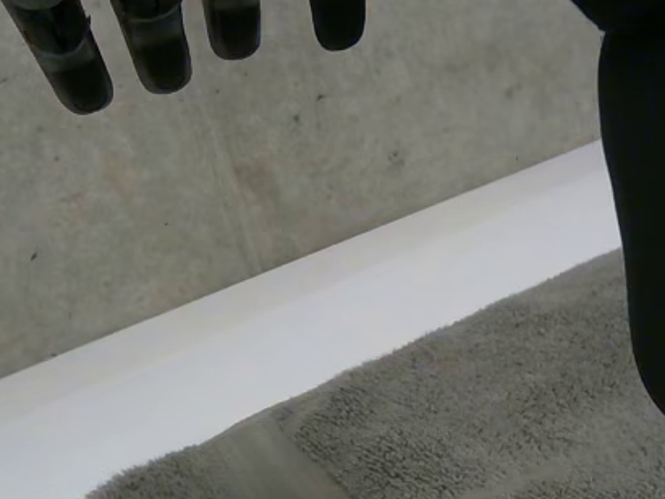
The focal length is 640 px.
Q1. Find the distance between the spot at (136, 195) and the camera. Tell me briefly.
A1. The spot at (136, 195) sits 0.667 metres from the camera.

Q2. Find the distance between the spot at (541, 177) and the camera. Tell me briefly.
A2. The spot at (541, 177) sits 0.792 metres from the camera.

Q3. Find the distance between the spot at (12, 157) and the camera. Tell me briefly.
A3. The spot at (12, 157) sits 0.617 metres from the camera.

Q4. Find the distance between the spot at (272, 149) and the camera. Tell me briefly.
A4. The spot at (272, 149) sits 0.727 metres from the camera.

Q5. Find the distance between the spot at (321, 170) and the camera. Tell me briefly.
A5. The spot at (321, 170) sits 0.754 metres from the camera.

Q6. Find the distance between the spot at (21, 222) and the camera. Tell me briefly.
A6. The spot at (21, 222) sits 0.623 metres from the camera.

